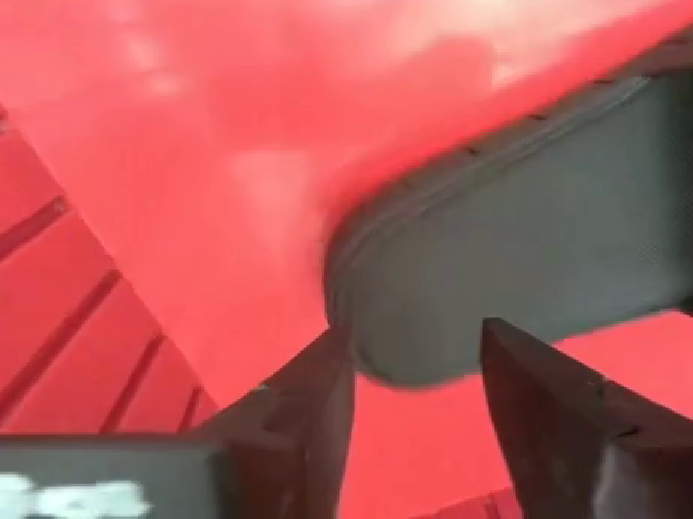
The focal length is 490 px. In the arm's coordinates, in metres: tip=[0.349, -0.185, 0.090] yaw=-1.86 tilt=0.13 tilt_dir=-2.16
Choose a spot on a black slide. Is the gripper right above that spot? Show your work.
Black slide: pixel (653, 198)
Going straight down, the gripper lands at: (383, 236)
Gap right in the picture: about 0.092 m
Gap up in the picture: about 0.012 m
Picture right, in the arm's axes = (cos(yaw), sin(yaw)) = (cos(-1.86), sin(-1.86)) = (-0.285, -0.958)
Picture up, in the arm's axes = (-sin(yaw), cos(yaw)) = (0.958, -0.285)
Move = gap right * picture right + gap up * picture up = 0.092 * (-0.285, -0.958) + 0.012 * (0.958, -0.285) = (-0.015, -0.092) m
Goal = tip + move = (0.349, -0.185) + (-0.015, -0.092) = (0.334, -0.277) m
Length of the move = sqrt((-0.015)^2 + (-0.092)^2) = 0.093 m
Lined up (within 0.02 m)? 0.093 >= 0.02, so no
